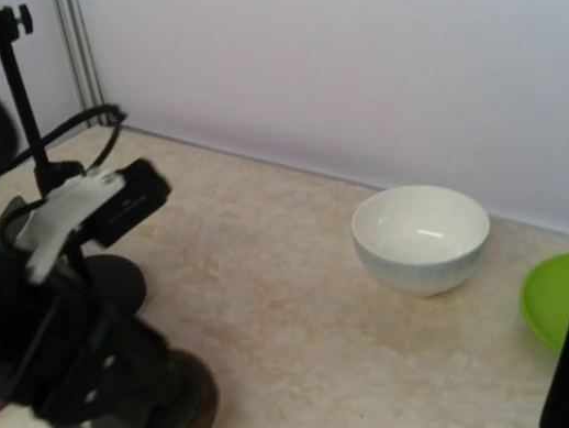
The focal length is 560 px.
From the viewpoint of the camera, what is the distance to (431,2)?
0.536m

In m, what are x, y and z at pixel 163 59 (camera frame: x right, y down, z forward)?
(-0.181, -0.230, 0.811)

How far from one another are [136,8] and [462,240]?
583mm

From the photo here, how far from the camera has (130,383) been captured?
30.2 centimetres

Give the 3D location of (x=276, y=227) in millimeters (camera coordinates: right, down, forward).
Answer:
(-9, 14, 609)

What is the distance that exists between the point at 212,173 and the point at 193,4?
0.229 meters

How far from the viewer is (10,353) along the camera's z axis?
258 mm

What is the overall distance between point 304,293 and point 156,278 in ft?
0.501

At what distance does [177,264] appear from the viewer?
0.571 meters

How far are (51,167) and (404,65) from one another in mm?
376

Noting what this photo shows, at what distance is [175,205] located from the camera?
2.207ft

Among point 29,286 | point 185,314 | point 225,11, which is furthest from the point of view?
point 225,11

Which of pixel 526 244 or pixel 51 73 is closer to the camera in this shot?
pixel 526 244

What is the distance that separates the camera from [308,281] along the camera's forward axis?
1.730ft

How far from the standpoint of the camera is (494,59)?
52.7 centimetres

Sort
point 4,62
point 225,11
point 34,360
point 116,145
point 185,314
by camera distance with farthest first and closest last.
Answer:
point 116,145 > point 225,11 > point 185,314 > point 4,62 > point 34,360

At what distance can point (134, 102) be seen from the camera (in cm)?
90.3

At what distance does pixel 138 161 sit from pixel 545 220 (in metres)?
0.458

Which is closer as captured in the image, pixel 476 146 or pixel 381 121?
pixel 476 146

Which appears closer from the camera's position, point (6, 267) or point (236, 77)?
point (6, 267)

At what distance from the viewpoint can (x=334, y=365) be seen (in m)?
0.436

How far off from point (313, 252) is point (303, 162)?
21.5 cm

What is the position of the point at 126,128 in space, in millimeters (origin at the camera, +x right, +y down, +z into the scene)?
(-268, -146, 926)
